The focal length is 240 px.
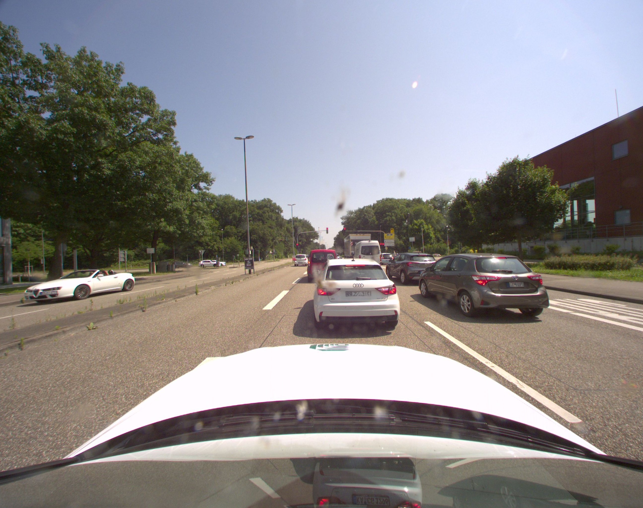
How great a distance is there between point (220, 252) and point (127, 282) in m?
66.0

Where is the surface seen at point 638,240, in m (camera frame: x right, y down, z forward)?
(24.04, -0.94, 18.50)

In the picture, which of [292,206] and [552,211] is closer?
[552,211]

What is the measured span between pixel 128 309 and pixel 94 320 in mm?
970

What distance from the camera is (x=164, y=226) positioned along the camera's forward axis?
2814cm

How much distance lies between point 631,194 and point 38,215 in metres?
44.3

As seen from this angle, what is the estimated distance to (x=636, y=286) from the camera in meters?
8.59

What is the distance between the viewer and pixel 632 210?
20142 millimetres

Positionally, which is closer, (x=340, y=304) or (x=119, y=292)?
(x=340, y=304)

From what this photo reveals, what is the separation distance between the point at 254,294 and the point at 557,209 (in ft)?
69.6

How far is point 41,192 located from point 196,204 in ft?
63.1

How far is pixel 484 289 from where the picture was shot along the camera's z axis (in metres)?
5.34

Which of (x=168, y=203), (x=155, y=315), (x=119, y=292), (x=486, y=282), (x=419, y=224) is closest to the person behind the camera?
(x=486, y=282)

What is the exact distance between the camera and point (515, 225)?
59.2 feet

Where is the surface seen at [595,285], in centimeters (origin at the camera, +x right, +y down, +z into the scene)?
(1042, 126, 932)

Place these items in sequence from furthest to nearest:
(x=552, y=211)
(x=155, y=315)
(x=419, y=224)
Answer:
(x=419, y=224)
(x=552, y=211)
(x=155, y=315)

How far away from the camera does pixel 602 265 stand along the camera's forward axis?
12.2 m

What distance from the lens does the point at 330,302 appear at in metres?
4.55

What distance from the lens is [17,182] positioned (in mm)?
13762

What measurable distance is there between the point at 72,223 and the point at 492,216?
29981 millimetres

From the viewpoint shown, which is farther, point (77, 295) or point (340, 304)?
point (77, 295)

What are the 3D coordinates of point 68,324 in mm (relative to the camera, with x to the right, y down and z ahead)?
(-5288, 1458, 4936)

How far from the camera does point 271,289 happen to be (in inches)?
415
